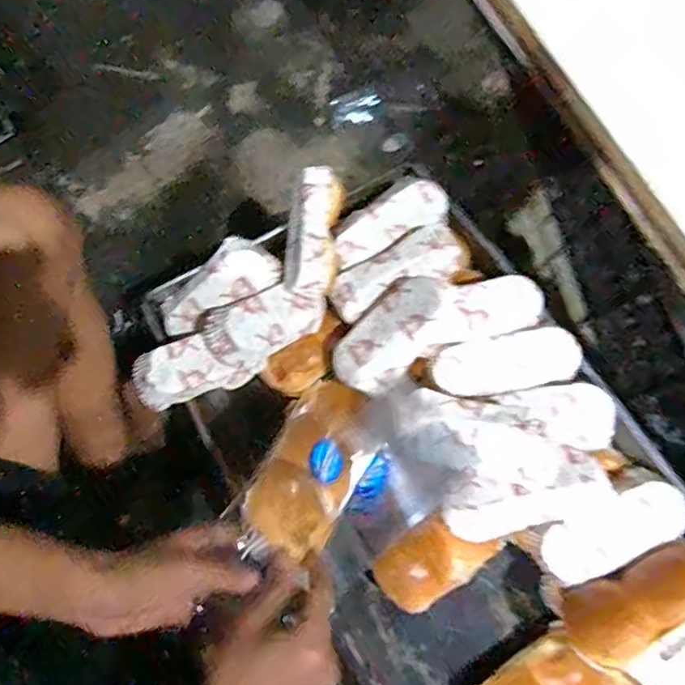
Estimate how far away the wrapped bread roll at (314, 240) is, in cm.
61.2
